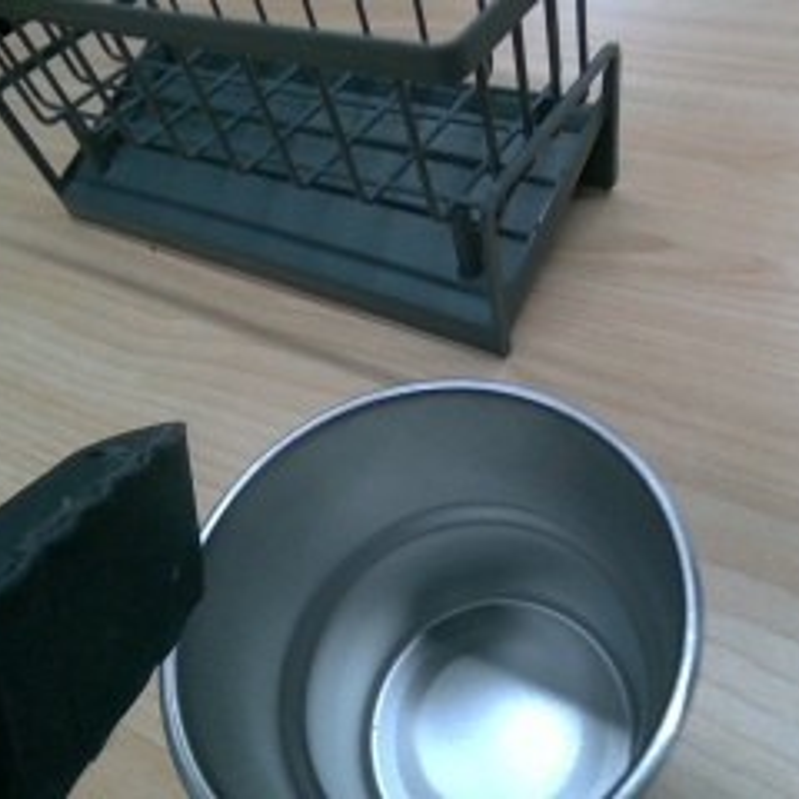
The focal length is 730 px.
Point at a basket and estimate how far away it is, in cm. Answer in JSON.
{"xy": [347, 144], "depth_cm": 25.6}
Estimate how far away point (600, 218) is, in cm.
27.5
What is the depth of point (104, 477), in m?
0.072
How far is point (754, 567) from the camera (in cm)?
18.5
